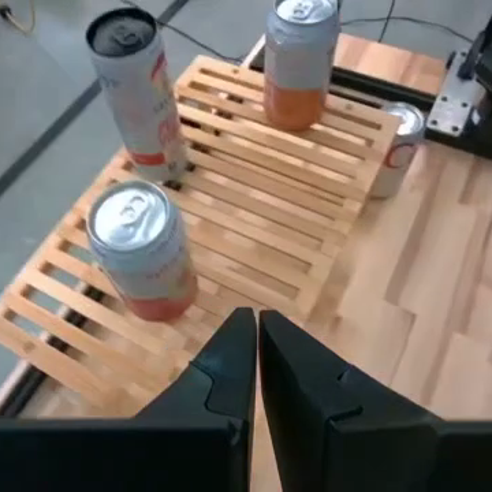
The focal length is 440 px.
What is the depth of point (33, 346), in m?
0.38
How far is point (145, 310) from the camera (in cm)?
34.6
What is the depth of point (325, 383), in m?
0.07
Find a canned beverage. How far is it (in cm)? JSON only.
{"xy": [125, 41], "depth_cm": 32.2}
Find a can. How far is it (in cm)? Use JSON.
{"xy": [289, 49], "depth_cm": 38.4}
